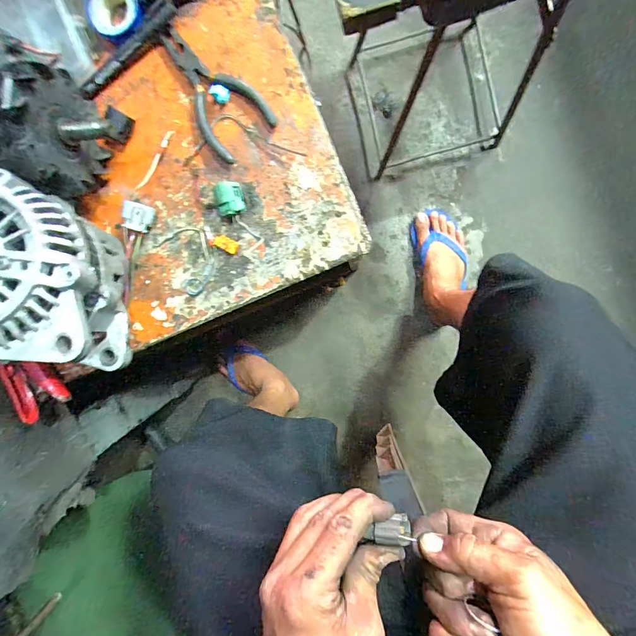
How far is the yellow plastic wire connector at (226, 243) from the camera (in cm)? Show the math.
Opposite edges: (213, 238), (238, 250)
True size parallel to the image plane ≈ 2.8 cm
Apparent size = √((238 - 213)² + (250 - 238)²) = 28 px
Focal length ≈ 360 px
Distance = focal length · true size / apparent size = 360 · 2.8 / 28 = 36.0 cm
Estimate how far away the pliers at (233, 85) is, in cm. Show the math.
Opposite edges: (170, 26), (232, 164)
True size parallel to the image plane ≈ 14.5 cm
Apparent size = √((232 - 170)² + (164 - 26)²) = 151 px
Distance = focal length · true size / apparent size = 360 · 14.5 / 151 = 34.6 cm
